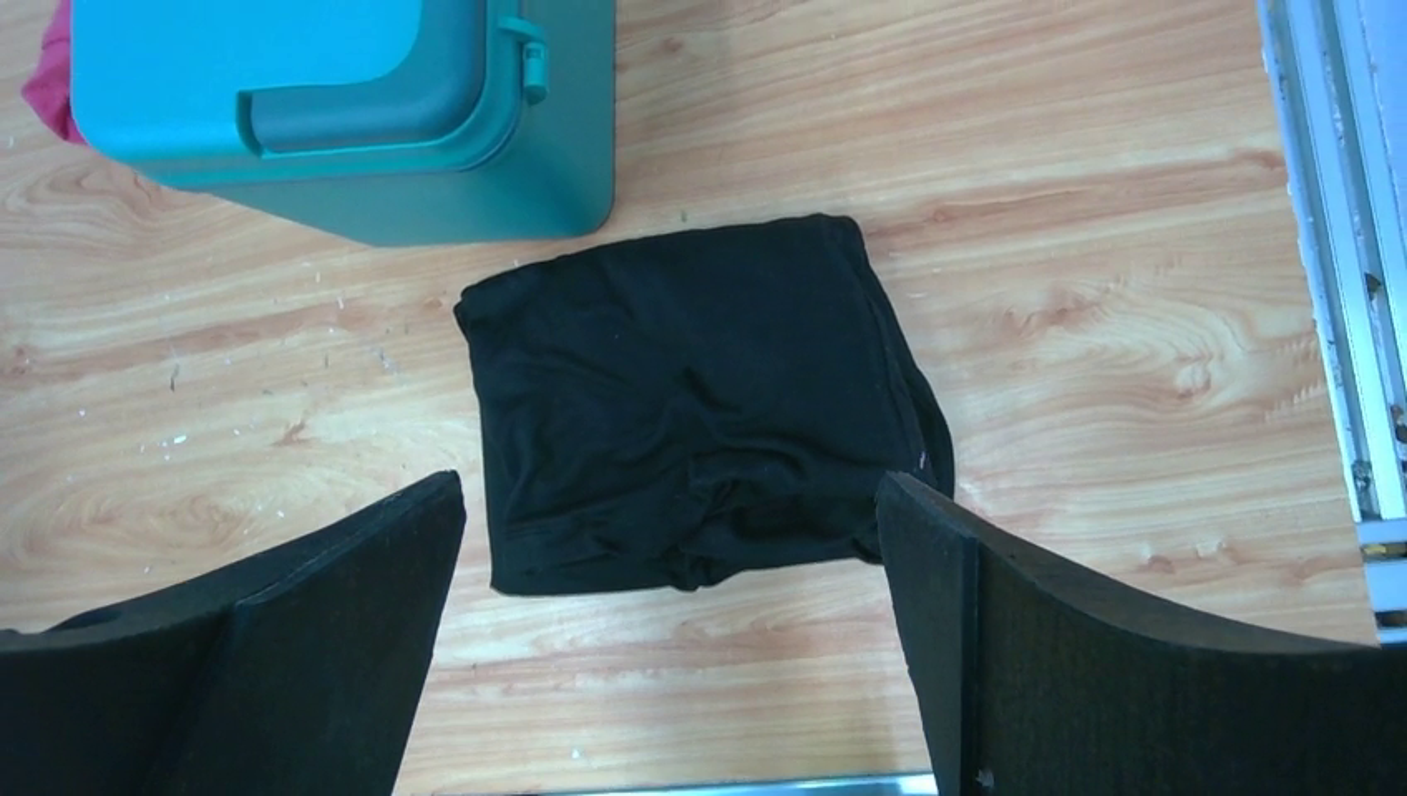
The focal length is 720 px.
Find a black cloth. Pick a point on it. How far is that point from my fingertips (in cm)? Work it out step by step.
Where the fingertips would meet: at (668, 488), depth: about 14.9 cm
Black cloth: at (705, 397), depth: about 31.3 cm
Forward = object depth - fingertip depth = 31.3 - 14.9 = 16.4 cm
Right of the fingertips: about 1.0 cm
Down from the fingertips: about -1.8 cm
Distance = sqrt(forward^2 + right^2 + down^2) = sqrt(16.4^2 + 1.0^2 + (-1.8)^2) = 16.5 cm
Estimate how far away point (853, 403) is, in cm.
28.0
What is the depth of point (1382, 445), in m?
0.303
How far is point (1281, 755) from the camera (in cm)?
5.1
